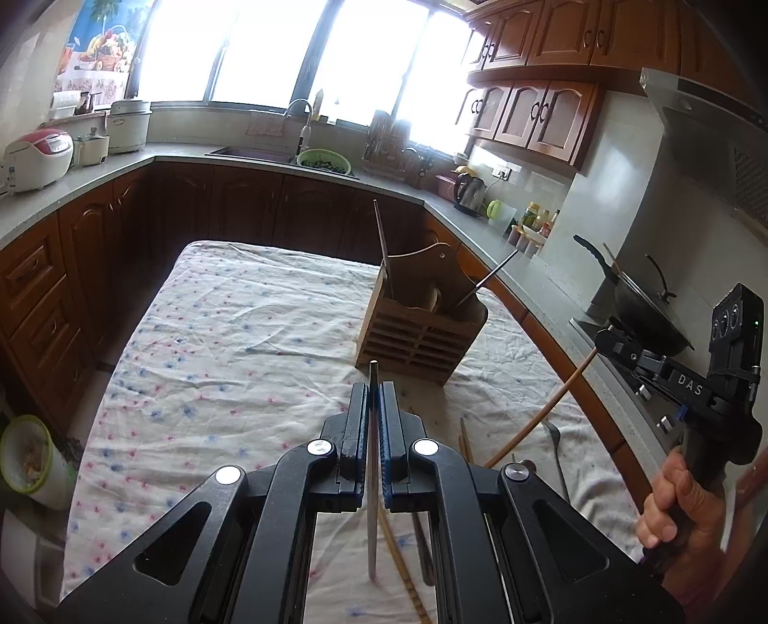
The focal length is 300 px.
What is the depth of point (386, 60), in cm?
149.9
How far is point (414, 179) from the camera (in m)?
1.718
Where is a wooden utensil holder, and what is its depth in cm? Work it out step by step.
Pixel: (414, 341)
Edge pixels: (408, 375), (446, 244)
Size in the image = sqrt((446 - 408)**2 + (375 - 244)**2) = 136 px
Real size ~ 19.0 cm
Distance = focal length * real size / size in the image = 300 * 19.0 / 136 = 41.9 cm
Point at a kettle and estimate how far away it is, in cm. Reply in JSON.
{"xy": [468, 189], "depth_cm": 149.6}
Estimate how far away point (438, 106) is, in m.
1.757
